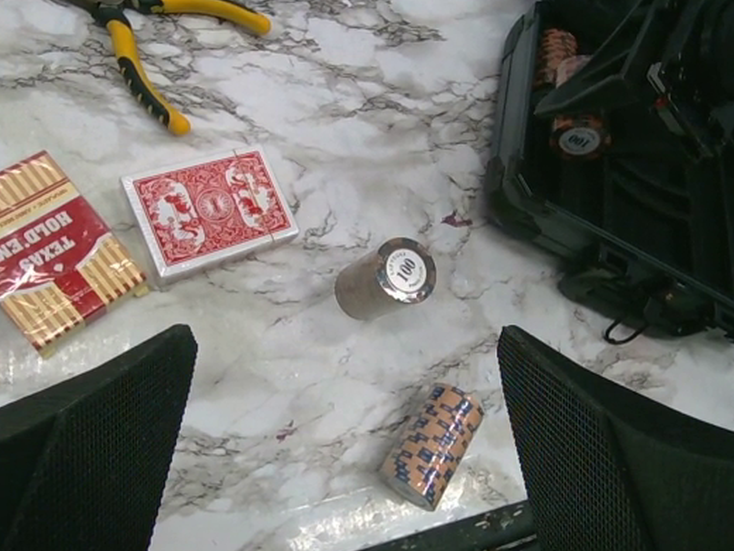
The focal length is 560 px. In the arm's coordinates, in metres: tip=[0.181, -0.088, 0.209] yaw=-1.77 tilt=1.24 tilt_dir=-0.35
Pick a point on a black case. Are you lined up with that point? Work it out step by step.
Black case: at (674, 246)
Spot straight below the gripper: (224, 403)
Offset right in the picture ≈ 0.379 m
Offset up in the picture ≈ 0.148 m
Picture right, in the arm's axes = (cos(yaw), sin(yaw)) = (cos(-1.77), sin(-1.77)) = (-0.198, -0.980)
Picture up, in the arm's axes = (-sin(yaw), cos(yaw)) = (0.980, -0.198)
Move = offset right × picture right + offset up × picture up = 0.379 × (-0.198, -0.980) + 0.148 × (0.980, -0.198) = (0.070, -0.401) m
Goal = tip + move = (0.181, -0.088) + (0.070, -0.401) = (0.251, -0.489) m
Length of the move = √(0.070² + (-0.401)²) = 0.407 m
Lined up (within 0.02 m)? 0.407 ≥ 0.02, so no
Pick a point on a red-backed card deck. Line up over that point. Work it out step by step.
Red-backed card deck: at (206, 211)
Spot straight below the gripper: (224, 403)
Offset right in the picture ≈ -0.022 m
Offset up in the picture ≈ 0.111 m
Picture right, in the arm's axes = (cos(yaw), sin(yaw)) = (cos(-1.77), sin(-1.77)) = (-0.198, -0.980)
Picture up, in the arm's axes = (-sin(yaw), cos(yaw)) = (0.980, -0.198)
Move = offset right × picture right + offset up × picture up = -0.022 × (-0.198, -0.980) + 0.111 × (0.980, -0.198) = (0.113, 0.000) m
Goal = tip + move = (0.181, -0.088) + (0.113, 0.000) = (0.294, -0.088) m
Length of the move = √(0.113² + 0.000²) = 0.113 m
Already lined up (within 0.02 m)? 0.113 ≥ 0.02, so no
